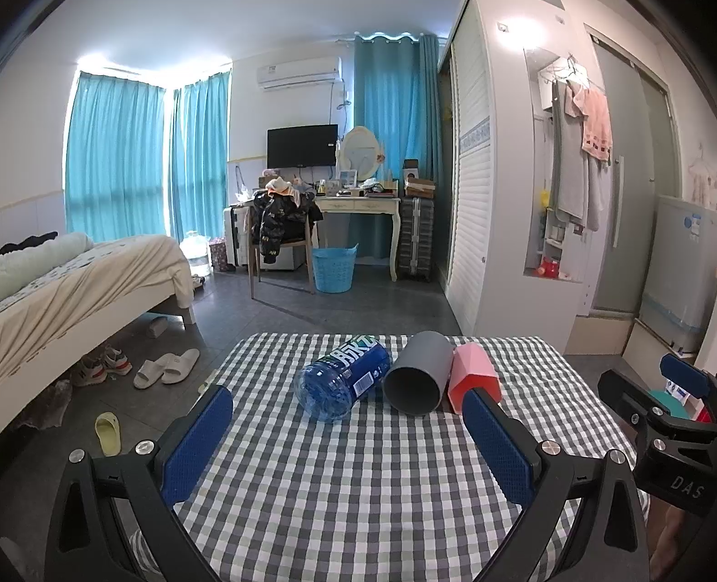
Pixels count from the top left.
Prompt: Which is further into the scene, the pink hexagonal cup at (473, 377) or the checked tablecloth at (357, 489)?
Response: The pink hexagonal cup, I'd say.

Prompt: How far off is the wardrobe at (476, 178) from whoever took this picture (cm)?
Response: It's about 135.7 centimetres away.

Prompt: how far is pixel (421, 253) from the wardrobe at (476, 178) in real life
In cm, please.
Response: ~103.6 centimetres

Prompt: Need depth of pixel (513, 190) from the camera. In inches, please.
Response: Roughly 40.8 inches.

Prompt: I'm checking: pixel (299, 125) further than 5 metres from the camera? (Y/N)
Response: N.

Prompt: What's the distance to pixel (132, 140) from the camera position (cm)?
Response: Approximately 206.7 centimetres.

